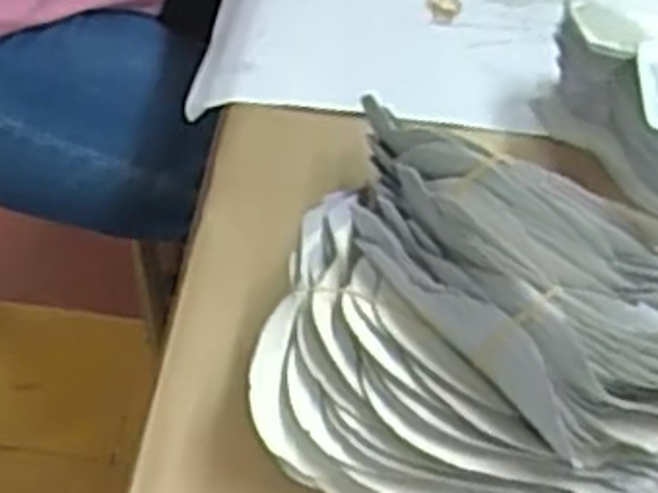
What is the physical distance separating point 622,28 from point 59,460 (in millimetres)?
865

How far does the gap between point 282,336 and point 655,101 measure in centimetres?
18.9

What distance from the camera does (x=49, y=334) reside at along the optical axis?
51.13 inches

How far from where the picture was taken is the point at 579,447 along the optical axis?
1.397 feet

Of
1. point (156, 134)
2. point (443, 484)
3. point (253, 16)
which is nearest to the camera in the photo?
point (443, 484)

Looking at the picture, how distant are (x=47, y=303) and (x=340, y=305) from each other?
909 mm

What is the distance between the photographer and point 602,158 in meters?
0.57

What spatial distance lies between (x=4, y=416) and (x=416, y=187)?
35.03 inches

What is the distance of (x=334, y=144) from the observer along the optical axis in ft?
1.86

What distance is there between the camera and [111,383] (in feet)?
4.12

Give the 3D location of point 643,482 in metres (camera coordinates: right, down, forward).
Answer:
(0.116, 0.088, 0.439)

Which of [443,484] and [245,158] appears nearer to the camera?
[443,484]

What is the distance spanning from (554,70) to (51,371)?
829 mm

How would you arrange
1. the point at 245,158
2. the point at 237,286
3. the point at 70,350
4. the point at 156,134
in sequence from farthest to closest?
the point at 70,350, the point at 156,134, the point at 245,158, the point at 237,286

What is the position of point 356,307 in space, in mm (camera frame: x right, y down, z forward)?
(10, 24, 456)

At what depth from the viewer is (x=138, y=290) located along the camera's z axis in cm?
127.8

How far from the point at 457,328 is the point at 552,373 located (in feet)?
0.12

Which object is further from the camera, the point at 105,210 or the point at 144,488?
the point at 105,210

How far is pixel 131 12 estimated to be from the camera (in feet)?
2.68

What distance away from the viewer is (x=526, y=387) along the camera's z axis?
417 mm

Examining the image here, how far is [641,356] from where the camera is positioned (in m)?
0.43

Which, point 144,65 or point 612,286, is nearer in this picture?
point 612,286

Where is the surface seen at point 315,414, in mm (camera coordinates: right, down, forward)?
(-5, 63, 438)
